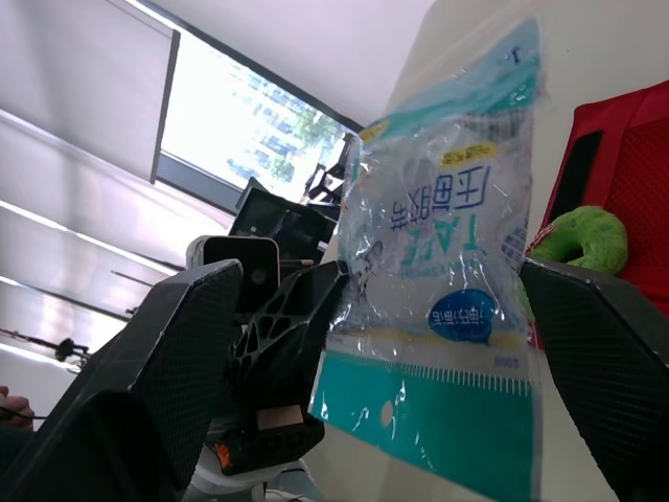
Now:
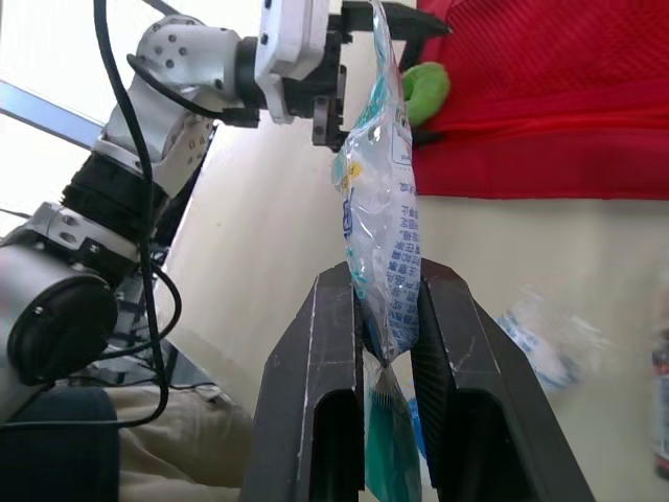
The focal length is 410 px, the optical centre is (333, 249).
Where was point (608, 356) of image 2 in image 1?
out of view
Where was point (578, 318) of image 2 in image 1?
out of view
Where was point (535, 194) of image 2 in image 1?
out of view
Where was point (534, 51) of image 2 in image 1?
out of view
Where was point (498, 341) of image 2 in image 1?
on the gripper
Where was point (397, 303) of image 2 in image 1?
moved
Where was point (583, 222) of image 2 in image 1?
out of view
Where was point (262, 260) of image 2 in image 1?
hidden
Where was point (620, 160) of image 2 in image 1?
out of view
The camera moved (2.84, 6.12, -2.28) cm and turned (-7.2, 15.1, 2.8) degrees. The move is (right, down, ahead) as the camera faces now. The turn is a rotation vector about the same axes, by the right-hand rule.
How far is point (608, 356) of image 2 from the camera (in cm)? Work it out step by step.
In image 1: out of view, so can't triangulate
Depth ≈ 15.8 cm
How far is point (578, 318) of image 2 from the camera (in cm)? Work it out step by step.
In image 1: out of view, so can't triangulate
Depth ≈ 17.1 cm
